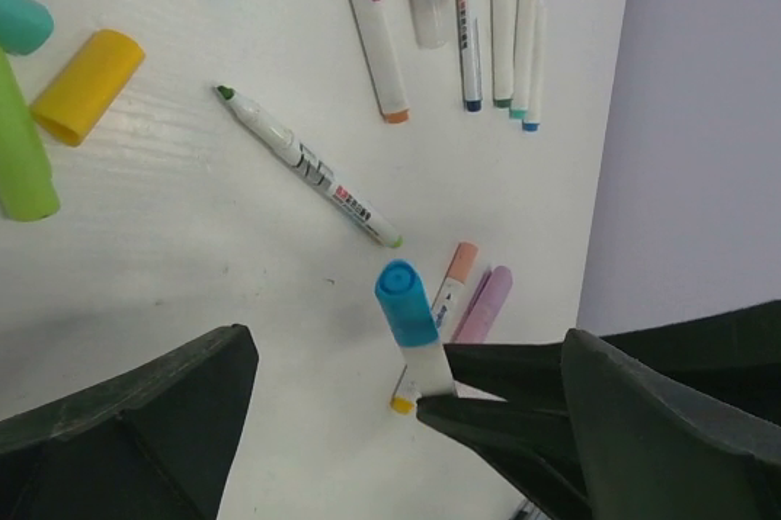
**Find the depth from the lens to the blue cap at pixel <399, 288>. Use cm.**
14.6

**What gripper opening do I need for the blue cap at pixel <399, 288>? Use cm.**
1.3

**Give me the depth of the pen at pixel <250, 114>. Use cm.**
19.5

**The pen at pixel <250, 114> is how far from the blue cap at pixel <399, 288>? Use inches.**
3.7

